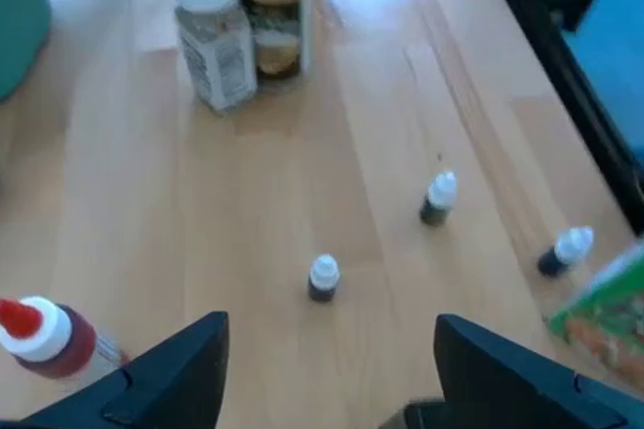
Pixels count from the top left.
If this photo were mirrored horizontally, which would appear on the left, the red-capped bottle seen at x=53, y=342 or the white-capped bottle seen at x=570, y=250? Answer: the white-capped bottle
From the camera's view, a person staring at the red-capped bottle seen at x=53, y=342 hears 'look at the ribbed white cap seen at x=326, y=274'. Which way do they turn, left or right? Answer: right
